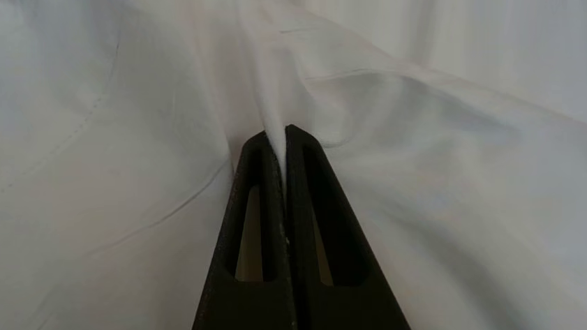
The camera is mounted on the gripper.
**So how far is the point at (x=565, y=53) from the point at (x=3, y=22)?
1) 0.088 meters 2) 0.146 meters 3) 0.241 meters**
3

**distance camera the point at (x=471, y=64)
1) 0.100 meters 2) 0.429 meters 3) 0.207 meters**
3

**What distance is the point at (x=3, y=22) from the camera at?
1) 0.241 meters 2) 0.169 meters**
2

